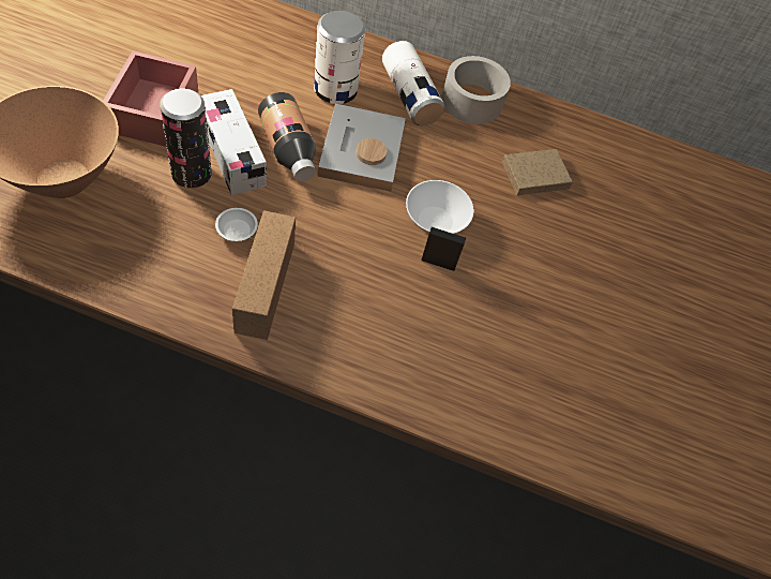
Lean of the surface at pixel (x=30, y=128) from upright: 32 degrees
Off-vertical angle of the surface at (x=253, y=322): 0 degrees
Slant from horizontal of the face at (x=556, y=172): 0 degrees
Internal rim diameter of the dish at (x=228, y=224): 0.047 meters
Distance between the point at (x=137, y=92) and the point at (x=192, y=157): 0.201 meters
